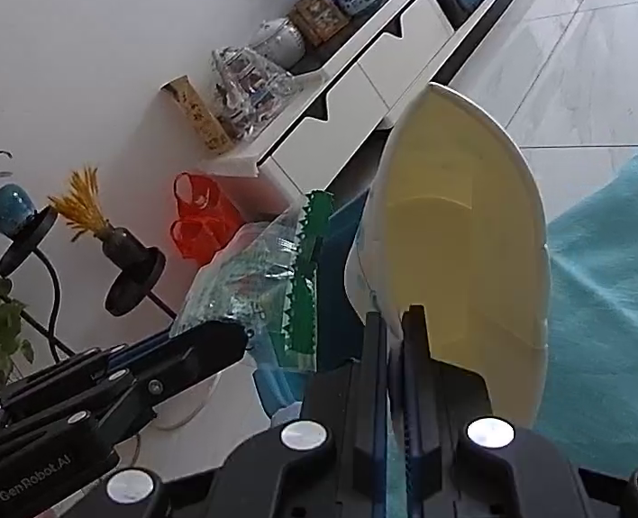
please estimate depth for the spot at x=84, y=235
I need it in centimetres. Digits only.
155.7
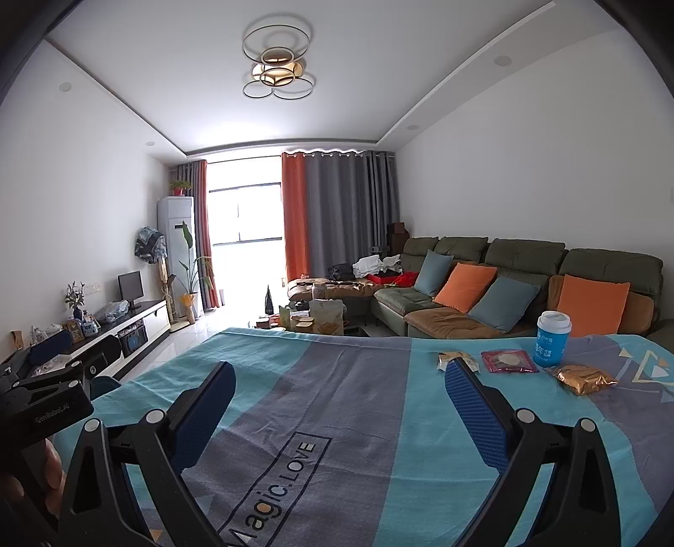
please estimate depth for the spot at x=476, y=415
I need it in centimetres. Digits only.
7.7
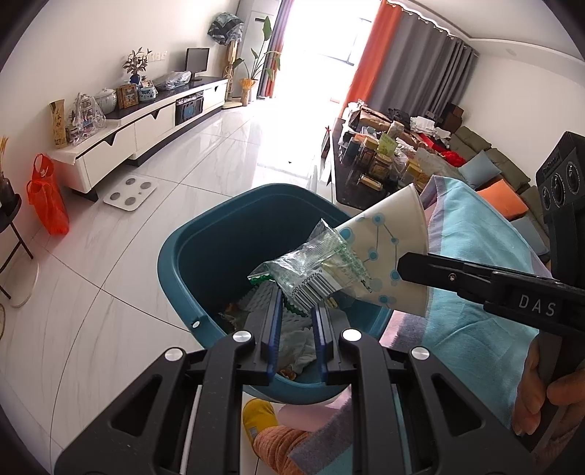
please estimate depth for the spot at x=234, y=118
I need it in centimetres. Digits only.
205.5
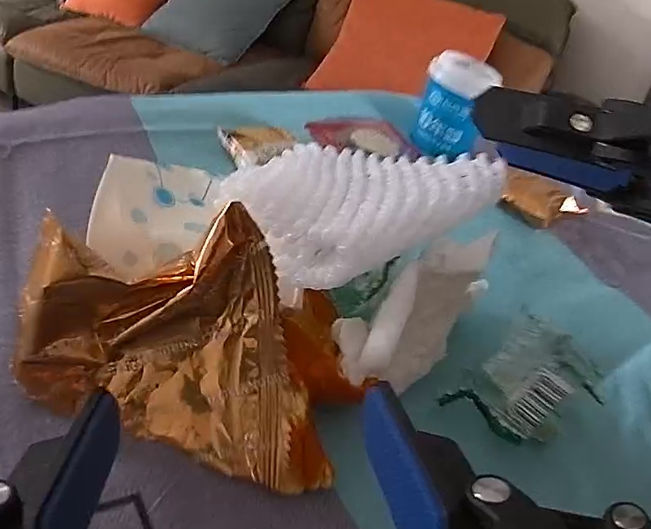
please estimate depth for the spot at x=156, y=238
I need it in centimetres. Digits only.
18.2
